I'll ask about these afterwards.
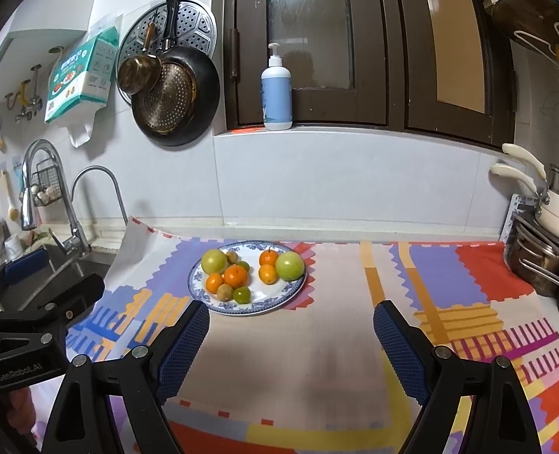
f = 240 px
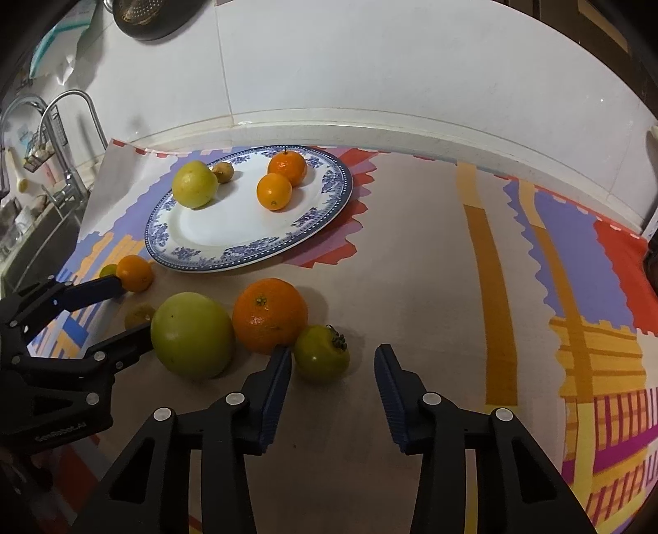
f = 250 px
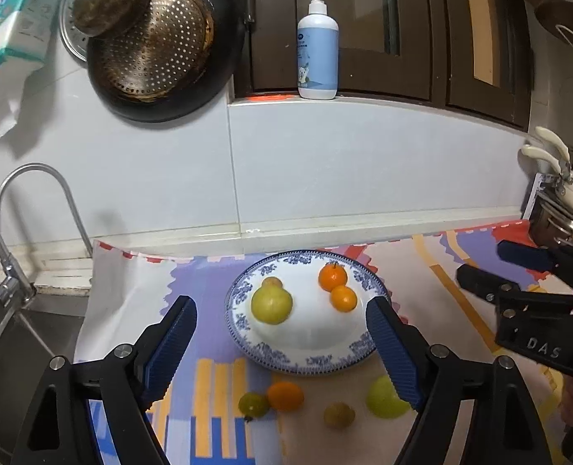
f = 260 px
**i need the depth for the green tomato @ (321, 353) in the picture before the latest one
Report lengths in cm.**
11.5

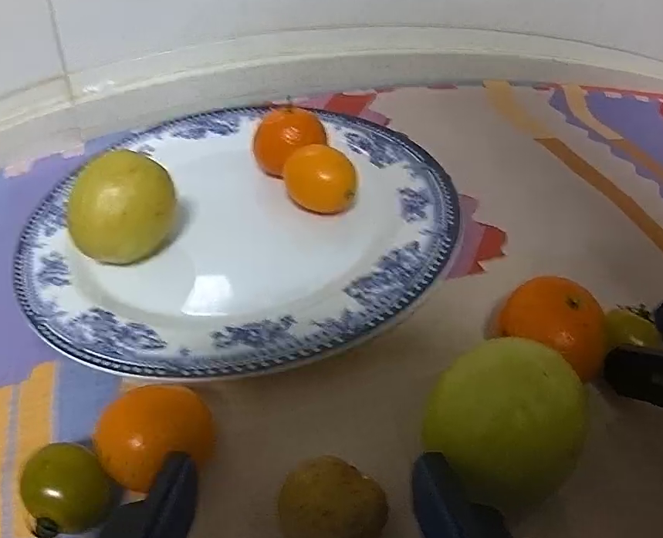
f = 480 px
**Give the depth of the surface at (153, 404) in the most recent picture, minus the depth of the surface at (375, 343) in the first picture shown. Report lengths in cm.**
-15.7

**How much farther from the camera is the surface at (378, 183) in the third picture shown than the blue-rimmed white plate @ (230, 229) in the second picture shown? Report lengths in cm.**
19.3

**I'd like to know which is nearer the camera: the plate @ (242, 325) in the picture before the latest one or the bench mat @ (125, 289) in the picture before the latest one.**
plate

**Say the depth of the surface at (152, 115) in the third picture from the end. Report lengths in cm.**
29.1

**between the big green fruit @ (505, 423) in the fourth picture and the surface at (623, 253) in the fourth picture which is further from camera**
surface at (623, 253) in the fourth picture

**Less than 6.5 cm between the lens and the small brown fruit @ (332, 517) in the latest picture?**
No

